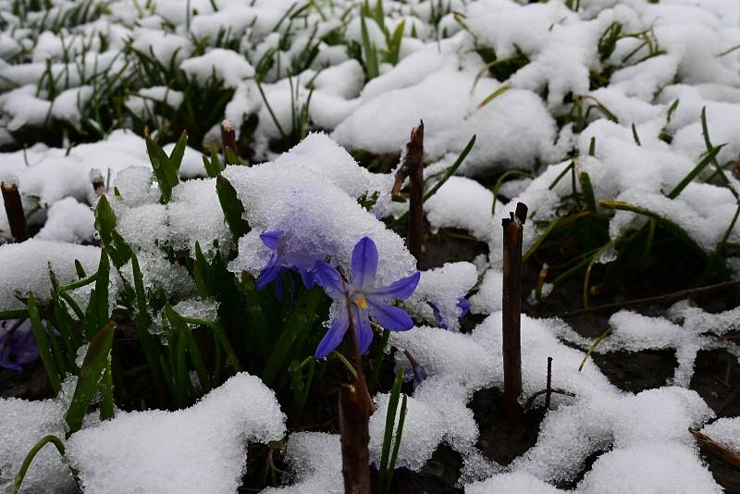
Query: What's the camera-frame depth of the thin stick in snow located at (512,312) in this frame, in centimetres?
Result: ~34.6 centimetres
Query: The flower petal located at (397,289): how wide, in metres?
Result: ~0.006 metres
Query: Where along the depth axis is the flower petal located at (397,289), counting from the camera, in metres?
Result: ~0.319 metres
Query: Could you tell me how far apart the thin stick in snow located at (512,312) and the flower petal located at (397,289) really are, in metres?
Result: ~0.053 metres
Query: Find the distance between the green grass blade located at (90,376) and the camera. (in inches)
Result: ~12.2 inches
